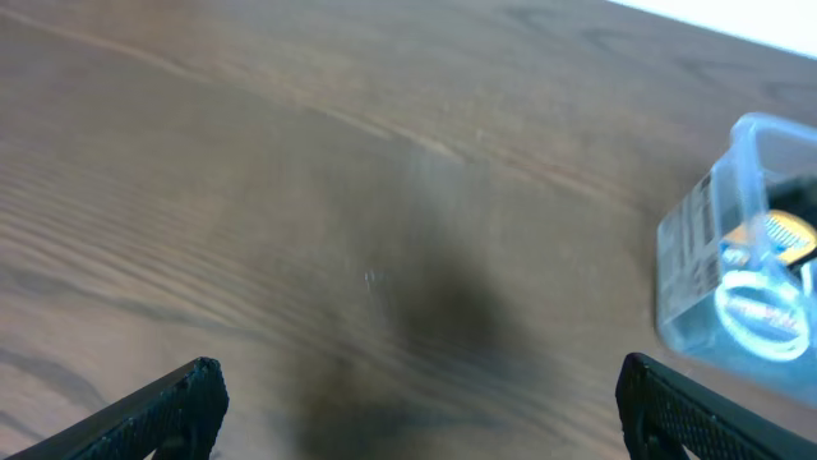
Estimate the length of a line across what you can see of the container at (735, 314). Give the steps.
True size: about 15.4 cm
Opposite edges: (736, 124), (736, 372)
Size in pixels = 372 - 124 = 248 px
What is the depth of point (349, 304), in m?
0.258
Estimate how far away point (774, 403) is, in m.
0.257
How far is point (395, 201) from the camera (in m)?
0.304
